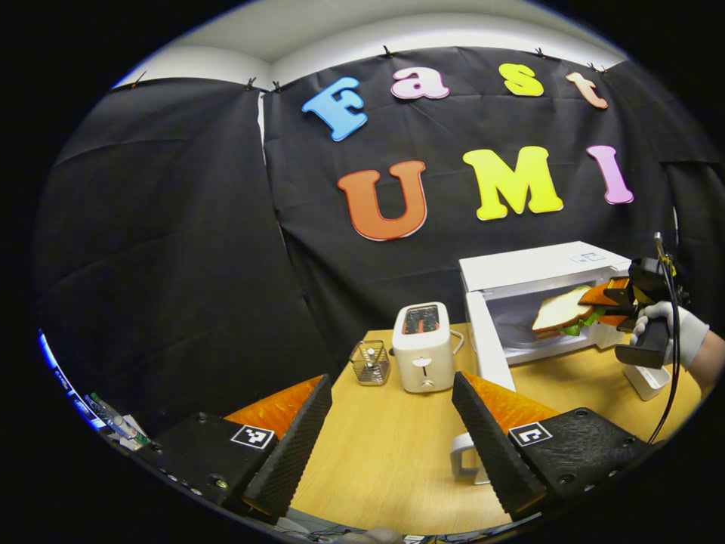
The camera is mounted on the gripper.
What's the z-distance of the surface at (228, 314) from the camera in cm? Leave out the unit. 64.8
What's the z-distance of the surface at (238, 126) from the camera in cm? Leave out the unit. 62.8
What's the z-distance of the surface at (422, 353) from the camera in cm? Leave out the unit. 41.4
